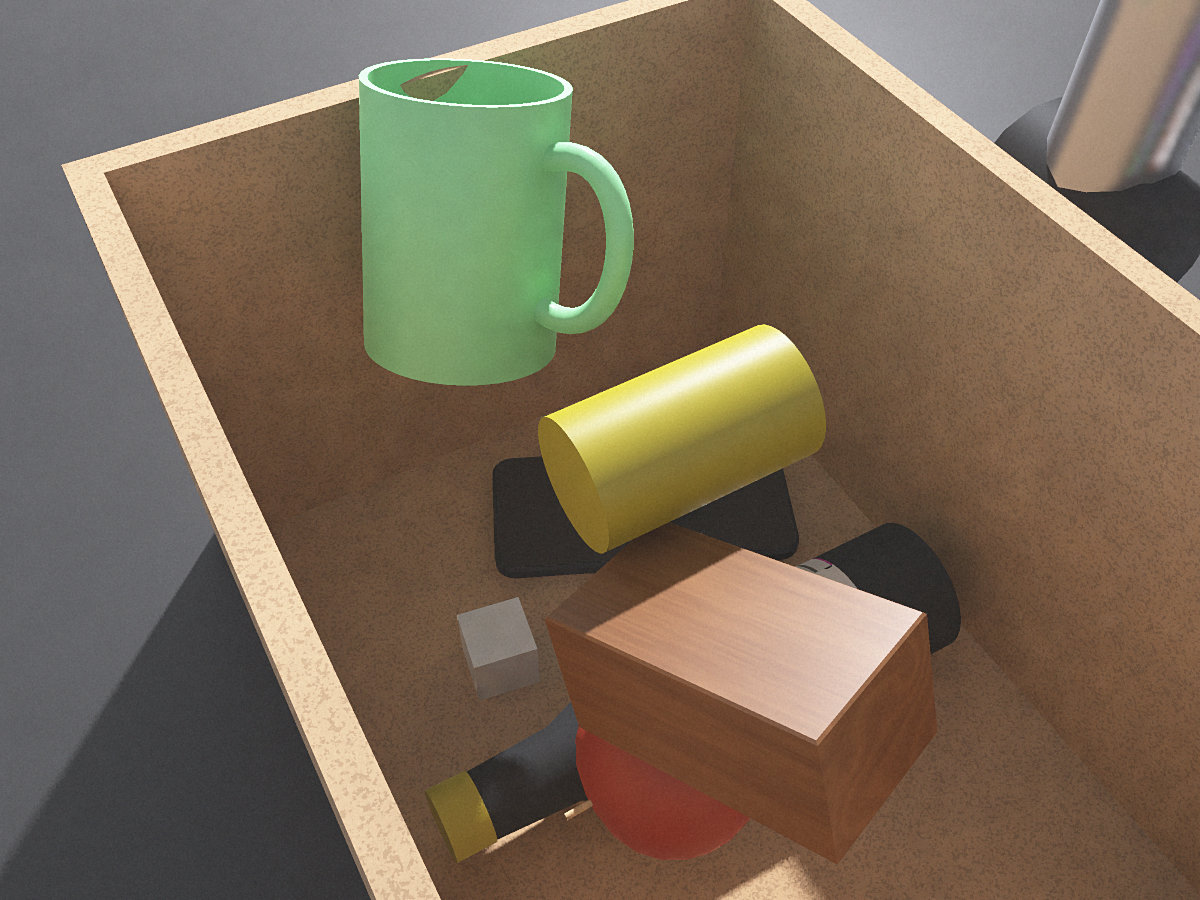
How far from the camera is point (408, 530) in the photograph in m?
0.591

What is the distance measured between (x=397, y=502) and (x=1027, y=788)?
322 mm

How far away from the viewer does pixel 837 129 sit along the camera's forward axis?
0.494 m

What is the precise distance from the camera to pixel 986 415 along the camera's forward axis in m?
0.478

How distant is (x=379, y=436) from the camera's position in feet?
1.930

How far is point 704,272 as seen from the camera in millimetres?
627

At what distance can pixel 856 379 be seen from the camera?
1.820 ft

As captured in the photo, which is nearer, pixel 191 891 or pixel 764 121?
pixel 191 891

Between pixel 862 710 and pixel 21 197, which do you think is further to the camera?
pixel 21 197

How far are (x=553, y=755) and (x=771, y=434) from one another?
0.164 meters

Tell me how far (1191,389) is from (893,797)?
0.214 m

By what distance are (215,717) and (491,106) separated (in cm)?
29.7

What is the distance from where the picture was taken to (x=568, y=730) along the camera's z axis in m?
0.467

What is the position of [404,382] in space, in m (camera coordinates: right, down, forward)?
(-0.094, -0.032, 0.571)

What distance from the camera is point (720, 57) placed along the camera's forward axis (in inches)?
20.91

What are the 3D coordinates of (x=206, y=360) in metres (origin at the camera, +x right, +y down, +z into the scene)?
(-0.166, -0.038, 0.504)
